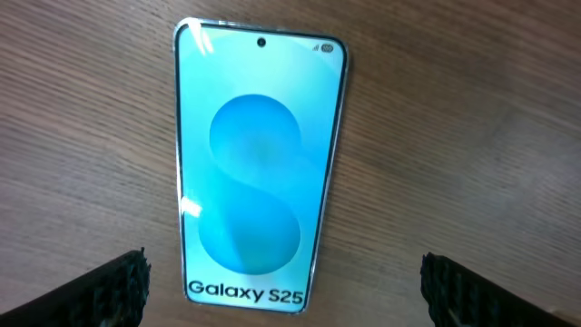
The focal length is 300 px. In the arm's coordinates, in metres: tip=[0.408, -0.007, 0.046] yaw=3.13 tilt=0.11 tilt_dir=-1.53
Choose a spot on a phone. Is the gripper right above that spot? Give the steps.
Phone: at (260, 75)
Going straight down, the gripper lands at: (289, 199)
Gap right in the picture ~ -0.013 m
Gap up in the picture ~ 0.057 m
Picture right, in the arm's axes = (cos(yaw), sin(yaw)) = (cos(3.13), sin(3.13)) = (-1.000, 0.012)
Picture up, in the arm's axes = (-sin(yaw), cos(yaw)) = (-0.012, -1.000)
Move = gap right * picture right + gap up * picture up = -0.013 * (-1.000, 0.012) + 0.057 * (-0.012, -1.000) = (0.012, -0.057) m
Target = tip + move = (0.408, -0.007) + (0.012, -0.057) = (0.420, -0.064) m
Length of the move = sqrt(0.012**2 + (-0.057)**2) = 0.058 m
Lined up (within 0.02 m)? 0.058 >= 0.02, so no
